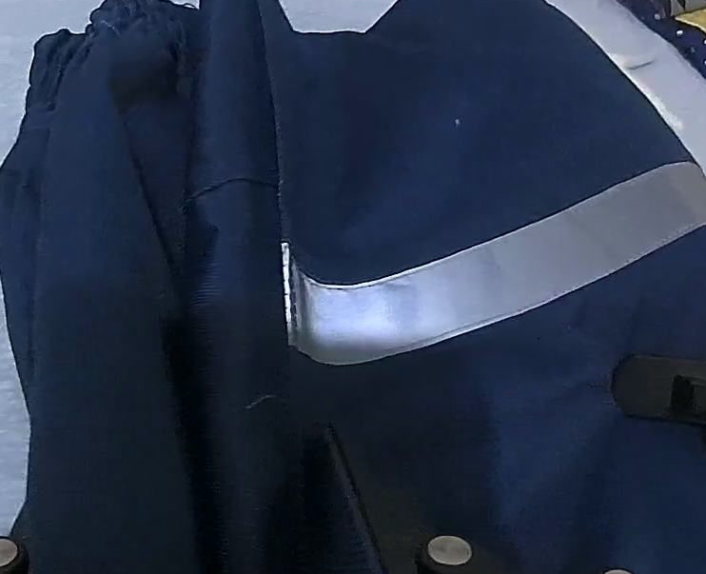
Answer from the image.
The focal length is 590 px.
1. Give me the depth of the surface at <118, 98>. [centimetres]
About 13.1 centimeters.
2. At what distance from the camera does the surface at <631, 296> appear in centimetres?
15.8 centimeters, roughly.
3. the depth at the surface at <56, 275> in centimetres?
9.6 centimeters.
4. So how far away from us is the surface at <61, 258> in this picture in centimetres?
9.8 centimeters from the camera.
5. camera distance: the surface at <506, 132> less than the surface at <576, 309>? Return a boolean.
False
